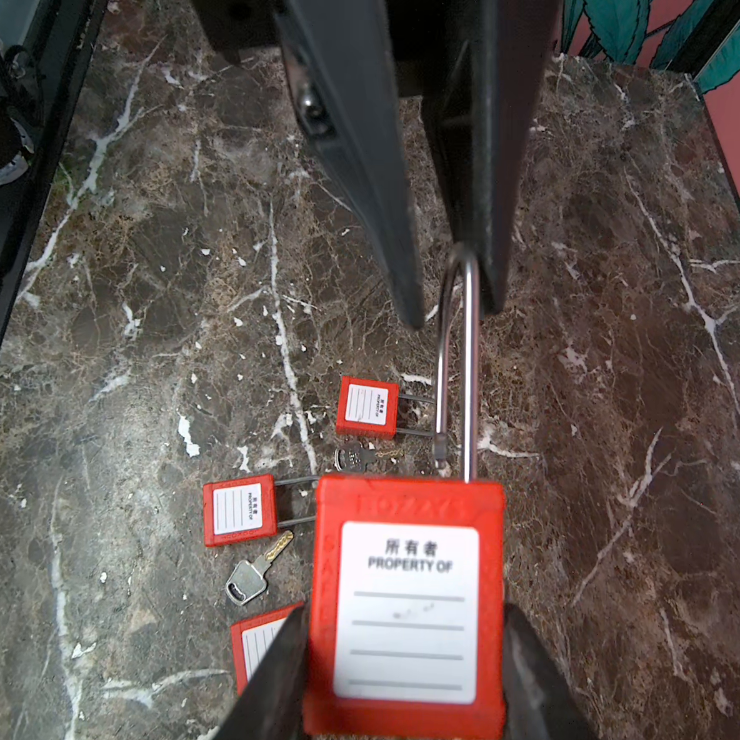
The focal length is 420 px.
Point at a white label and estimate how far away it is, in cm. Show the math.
Location: (406, 569)
Edge pixels: (337, 609), (477, 616)
Size in the image = √((477 − 337)² + (616 − 609)²) = 140 px
Physical size ≈ 2.7 cm
Distance = focal length × physical size ÷ size in the image = 420 × 2.7 ÷ 140 = 8.1 cm
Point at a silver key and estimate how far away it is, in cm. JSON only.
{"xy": [248, 584], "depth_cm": 28.6}
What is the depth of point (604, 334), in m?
0.403
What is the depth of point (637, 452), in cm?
36.8
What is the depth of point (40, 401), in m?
0.302
